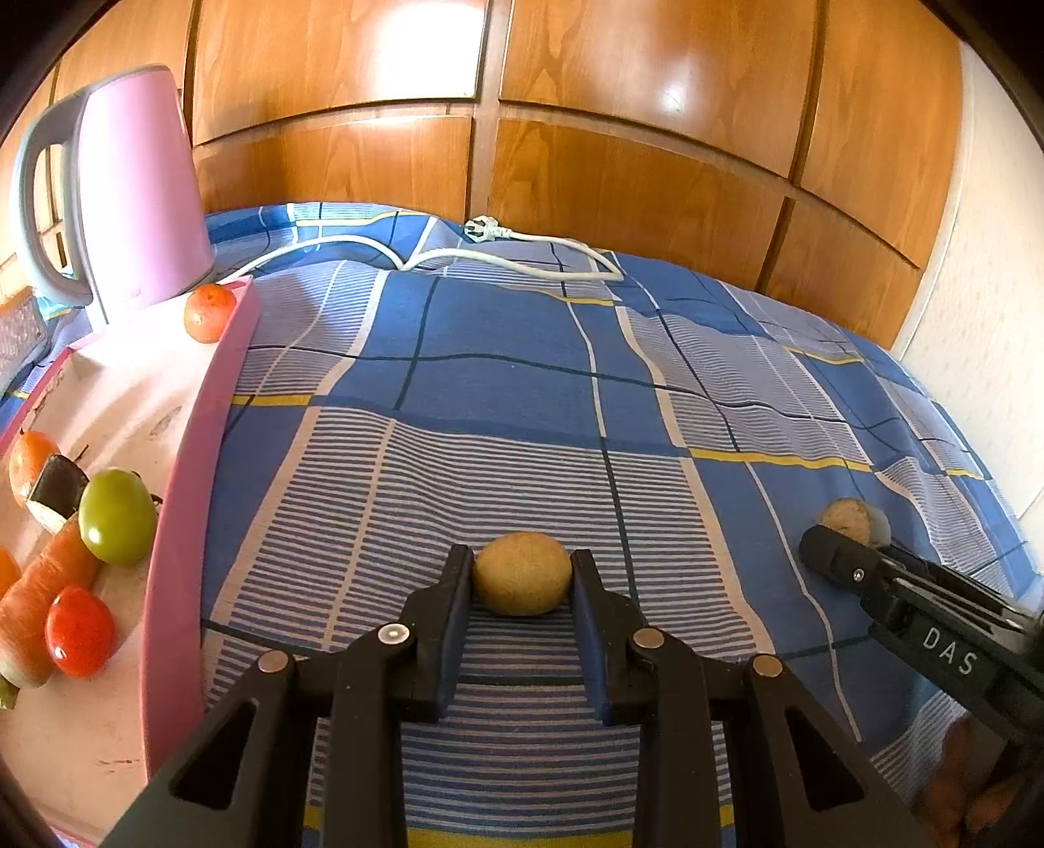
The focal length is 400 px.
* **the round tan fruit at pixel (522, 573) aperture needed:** 1.1 inches
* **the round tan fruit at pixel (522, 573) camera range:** 4.1 inches
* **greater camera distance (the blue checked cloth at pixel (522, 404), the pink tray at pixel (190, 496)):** the blue checked cloth
